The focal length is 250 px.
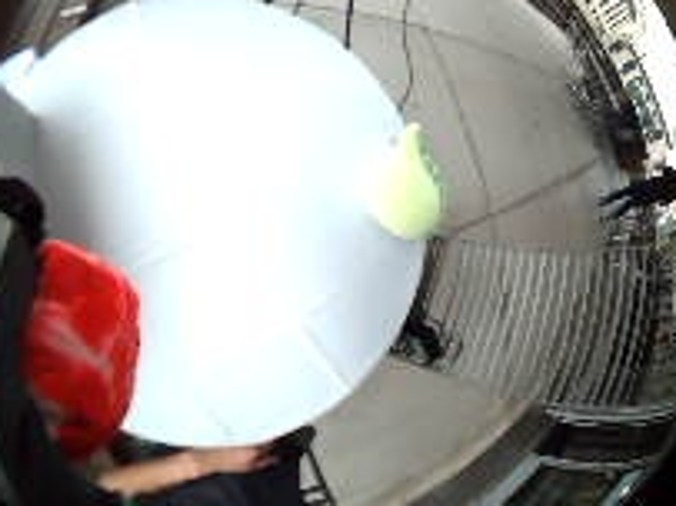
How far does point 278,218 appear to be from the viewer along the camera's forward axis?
341 mm

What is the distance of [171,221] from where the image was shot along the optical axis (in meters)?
0.292

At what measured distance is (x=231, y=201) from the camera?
31.9cm

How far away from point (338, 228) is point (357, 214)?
39mm

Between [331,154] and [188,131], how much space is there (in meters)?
0.221

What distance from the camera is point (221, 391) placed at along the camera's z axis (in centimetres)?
31.7

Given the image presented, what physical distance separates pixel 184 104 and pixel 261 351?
37.8cm

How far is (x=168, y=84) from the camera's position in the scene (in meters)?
0.273

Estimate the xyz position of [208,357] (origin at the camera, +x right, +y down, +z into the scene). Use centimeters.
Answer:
(-17.1, 15.2, 31.2)

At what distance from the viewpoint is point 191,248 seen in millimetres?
303

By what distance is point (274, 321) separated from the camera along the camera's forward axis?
0.342 m

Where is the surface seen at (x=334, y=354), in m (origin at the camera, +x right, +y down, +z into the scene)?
(-0.003, 0.153, 0.374)

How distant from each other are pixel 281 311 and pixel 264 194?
164mm

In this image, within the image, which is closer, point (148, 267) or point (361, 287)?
point (148, 267)

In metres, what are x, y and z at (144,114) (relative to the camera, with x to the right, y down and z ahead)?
(-0.285, -0.193, 0.266)

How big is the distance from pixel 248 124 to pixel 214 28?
0.218 meters

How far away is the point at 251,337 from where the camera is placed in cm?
33.2

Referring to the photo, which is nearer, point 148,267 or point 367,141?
point 148,267

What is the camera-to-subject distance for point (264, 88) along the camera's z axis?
32.8 cm
